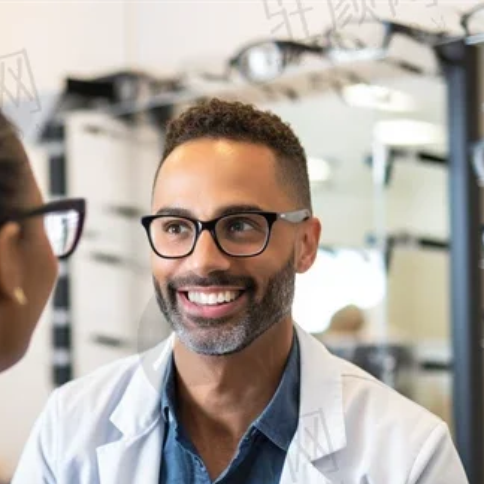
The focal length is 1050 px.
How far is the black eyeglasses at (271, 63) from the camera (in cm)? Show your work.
Edge pixels: (244, 79), (318, 44)
Actual size: about 10.4 cm
Apparent size = sqrt((318 - 244)^2 + (79 - 44)^2) = 82 px
Distance from the camera = focal length * actual size / apparent size = 1050 * 10.4 / 82 = 133.2 cm
